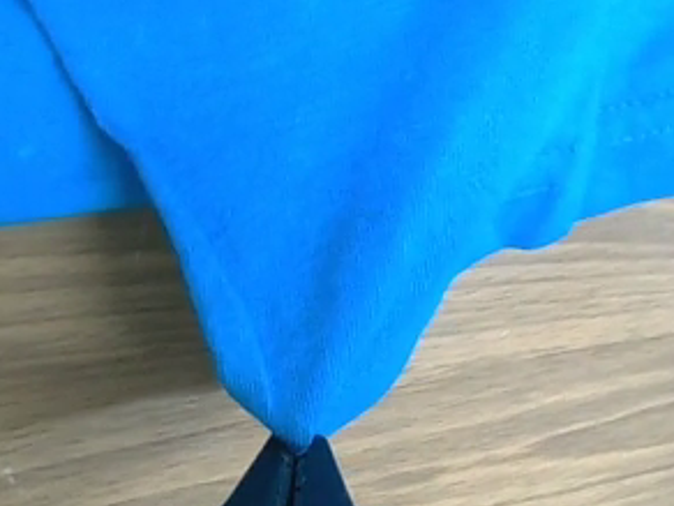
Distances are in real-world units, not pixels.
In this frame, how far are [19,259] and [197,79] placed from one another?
0.037m

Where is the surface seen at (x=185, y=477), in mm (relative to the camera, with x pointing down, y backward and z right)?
(42, -168, -29)

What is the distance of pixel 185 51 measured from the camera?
0.134 metres

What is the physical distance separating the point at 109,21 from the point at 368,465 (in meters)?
0.106

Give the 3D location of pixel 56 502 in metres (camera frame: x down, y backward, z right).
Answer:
(0.044, -0.156, -0.050)

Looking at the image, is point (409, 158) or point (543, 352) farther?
point (543, 352)

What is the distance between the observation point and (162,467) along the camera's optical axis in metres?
0.164

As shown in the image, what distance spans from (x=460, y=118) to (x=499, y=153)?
12 millimetres

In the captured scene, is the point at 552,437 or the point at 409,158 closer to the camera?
the point at 409,158

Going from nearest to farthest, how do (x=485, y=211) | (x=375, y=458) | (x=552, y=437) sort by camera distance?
(x=485, y=211), (x=375, y=458), (x=552, y=437)

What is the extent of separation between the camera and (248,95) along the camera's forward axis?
14.0 cm

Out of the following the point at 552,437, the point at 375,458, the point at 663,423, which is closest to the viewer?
the point at 375,458

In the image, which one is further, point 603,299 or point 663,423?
point 663,423

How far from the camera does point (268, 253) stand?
149 millimetres

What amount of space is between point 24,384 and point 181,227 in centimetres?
3.7

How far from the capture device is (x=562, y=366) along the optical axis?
0.205 m

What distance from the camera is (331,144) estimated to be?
149 mm

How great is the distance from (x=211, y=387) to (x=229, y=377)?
0.039 ft

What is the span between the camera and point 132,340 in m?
0.149

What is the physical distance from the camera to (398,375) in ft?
0.539

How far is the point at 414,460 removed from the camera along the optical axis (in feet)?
0.645

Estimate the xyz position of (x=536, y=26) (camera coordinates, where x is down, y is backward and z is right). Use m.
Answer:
(-0.038, -0.156, 0.034)

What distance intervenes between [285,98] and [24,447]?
72 millimetres
